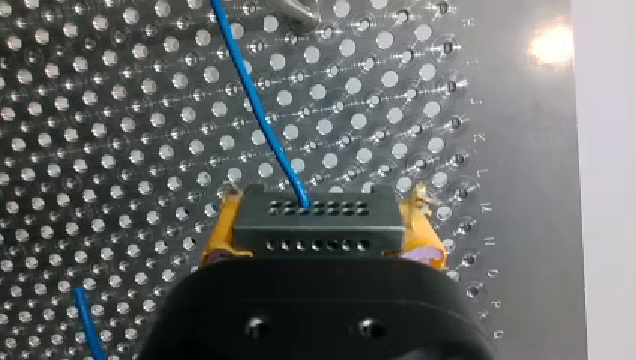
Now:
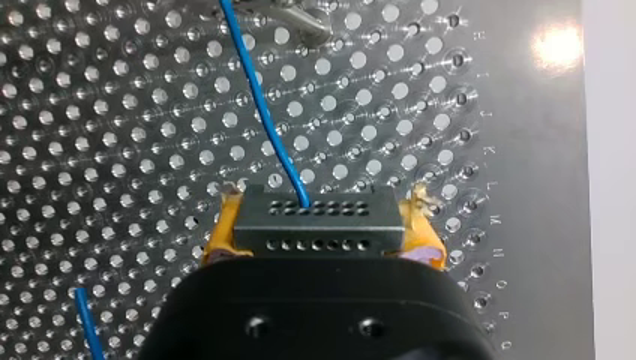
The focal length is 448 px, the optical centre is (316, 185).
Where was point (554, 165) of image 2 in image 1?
[544, 153]
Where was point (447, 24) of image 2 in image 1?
[436, 11]
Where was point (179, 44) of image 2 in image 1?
[168, 33]
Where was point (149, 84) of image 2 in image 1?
[138, 74]
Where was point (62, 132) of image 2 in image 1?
[51, 123]
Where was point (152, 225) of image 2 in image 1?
[142, 217]
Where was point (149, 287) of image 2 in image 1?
[139, 279]
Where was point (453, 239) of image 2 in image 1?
[444, 227]
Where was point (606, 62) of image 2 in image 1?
[595, 48]
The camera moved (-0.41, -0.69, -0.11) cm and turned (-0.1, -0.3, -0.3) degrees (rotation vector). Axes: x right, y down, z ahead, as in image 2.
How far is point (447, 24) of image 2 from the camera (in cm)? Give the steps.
In image 1: (436, 11)
Lens distortion: small
Corrected for the turn = (436, 11) rotated by (0.1, 0.3, 0.3) degrees = (440, 10)
Shift in y = 10 - 24 = -14 px
Pixels from centre = 10 - 185 = -175 px
Depth = (focal length × move down - pixels from centre × move ahead) / shift = (448 × (-0.69) - (-175) × (-0.11)) / (-14) = (-309.12 - 19.25) / (-14) = -328.37 / (-14) = 23.5 cm
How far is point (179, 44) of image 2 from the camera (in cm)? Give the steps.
In image 1: (168, 33)
Lens distortion: small
Corrected for the turn = (168, 33) rotated by (0.1, 0.3, 0.3) degrees = (171, 32)
Shift in y = 32 - 44 = -12 px
Pixels from centre = 32 - 185 = -153 px
Depth = (focal length × move down - pixels from centre × move ahead) / shift = (448 × (-0.69) - (-153) × (-0.11)) / (-12) = (-309.12 - 16.83) / (-12) = -325.95 / (-12) = 27.2 cm
